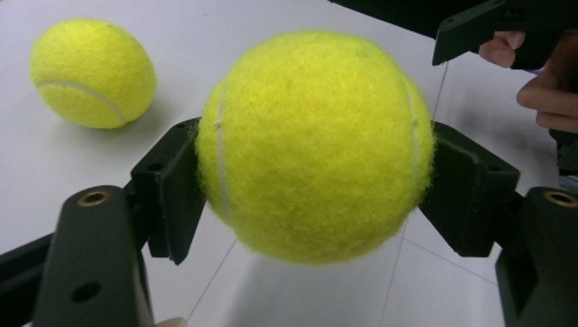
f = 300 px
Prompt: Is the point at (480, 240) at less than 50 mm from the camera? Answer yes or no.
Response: No.

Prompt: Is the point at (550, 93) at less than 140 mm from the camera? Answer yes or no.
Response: No.

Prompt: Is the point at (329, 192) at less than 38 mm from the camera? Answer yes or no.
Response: No.

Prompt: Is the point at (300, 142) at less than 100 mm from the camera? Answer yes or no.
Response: Yes.

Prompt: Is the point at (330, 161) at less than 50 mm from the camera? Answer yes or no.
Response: No.

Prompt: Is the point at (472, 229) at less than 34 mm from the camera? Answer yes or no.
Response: No.

